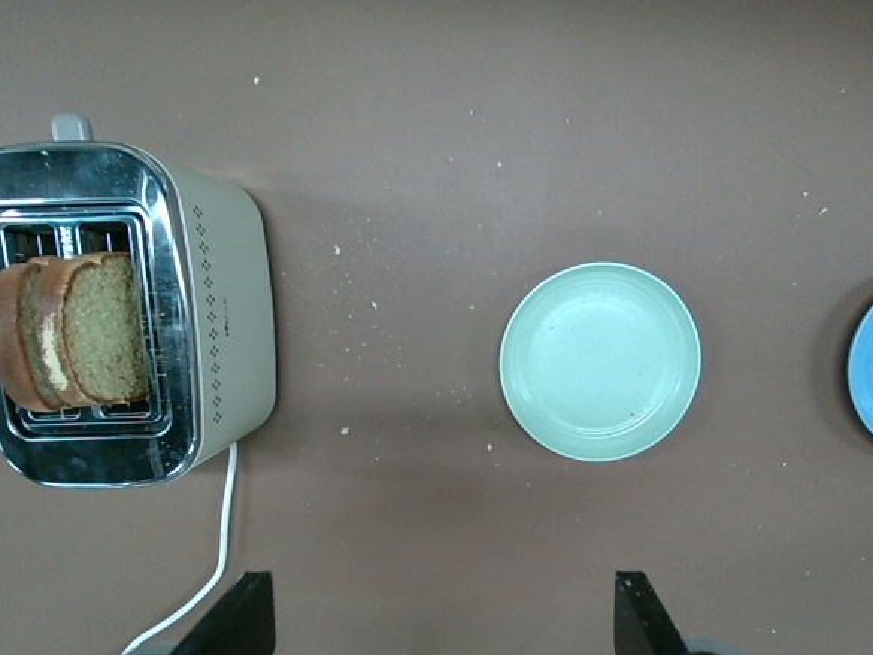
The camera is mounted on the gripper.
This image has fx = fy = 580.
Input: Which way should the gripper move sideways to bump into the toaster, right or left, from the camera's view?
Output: left
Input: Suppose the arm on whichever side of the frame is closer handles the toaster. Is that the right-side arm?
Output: no
